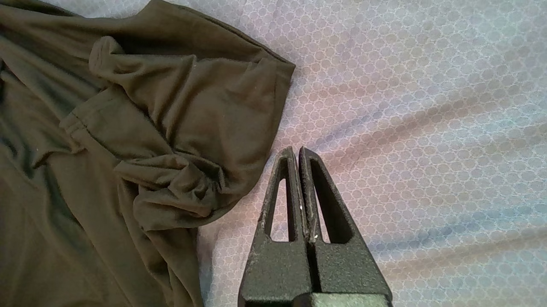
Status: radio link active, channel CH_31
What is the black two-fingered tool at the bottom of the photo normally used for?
Grasping and holding things
Checking: how far is the garment at (x=149, y=127) from my camera right now? Answer in centimetres.
25.5 centimetres
Report the depth value at point (x=192, y=112). Answer in centimetres.
24.8 centimetres
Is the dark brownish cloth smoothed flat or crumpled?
Crumpled
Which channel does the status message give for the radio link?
The radio link is on channel CH_31.
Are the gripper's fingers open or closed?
The gripper's fingers are closed.
